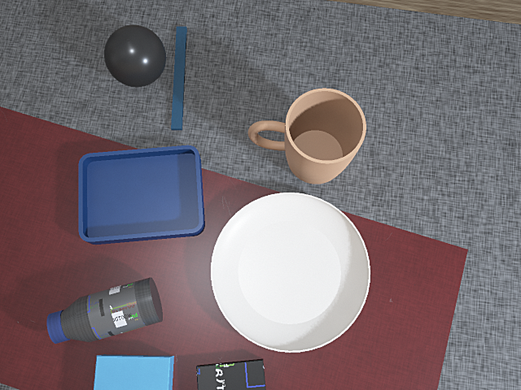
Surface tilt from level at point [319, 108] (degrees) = 87
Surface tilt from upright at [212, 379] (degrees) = 90
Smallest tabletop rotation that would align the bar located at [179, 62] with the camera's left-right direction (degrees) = 90
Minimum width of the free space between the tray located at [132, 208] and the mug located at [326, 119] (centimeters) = 6
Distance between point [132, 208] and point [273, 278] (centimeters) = 17
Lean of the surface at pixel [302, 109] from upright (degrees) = 2
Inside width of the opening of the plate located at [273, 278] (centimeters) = 16
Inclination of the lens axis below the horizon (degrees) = 76
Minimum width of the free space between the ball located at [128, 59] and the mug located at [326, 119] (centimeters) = 12
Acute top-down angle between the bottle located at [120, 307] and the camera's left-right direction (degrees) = 16
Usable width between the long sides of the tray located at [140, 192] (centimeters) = 9
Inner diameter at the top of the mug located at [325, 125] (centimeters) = 7
